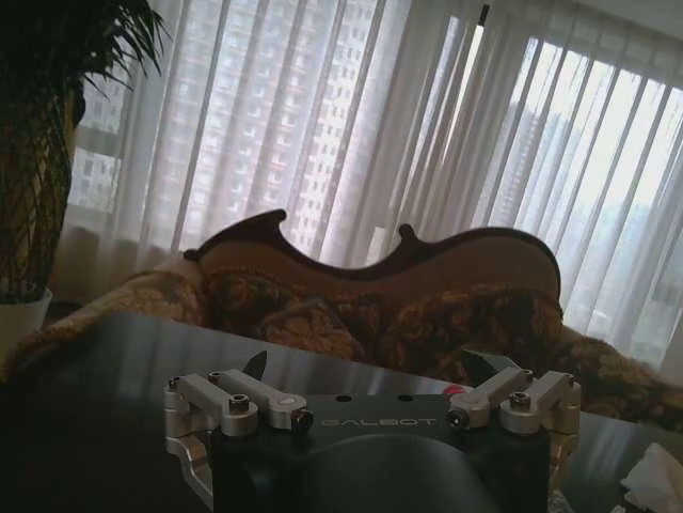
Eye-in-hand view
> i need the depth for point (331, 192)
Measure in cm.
About 236.3 cm.
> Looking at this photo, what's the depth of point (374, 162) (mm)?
About 2363 mm.
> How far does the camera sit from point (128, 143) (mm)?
About 2207 mm.
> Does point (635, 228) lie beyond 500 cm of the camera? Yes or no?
No.
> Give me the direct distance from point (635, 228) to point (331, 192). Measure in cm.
About 191.7 cm.
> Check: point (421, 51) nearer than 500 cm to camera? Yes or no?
Yes.
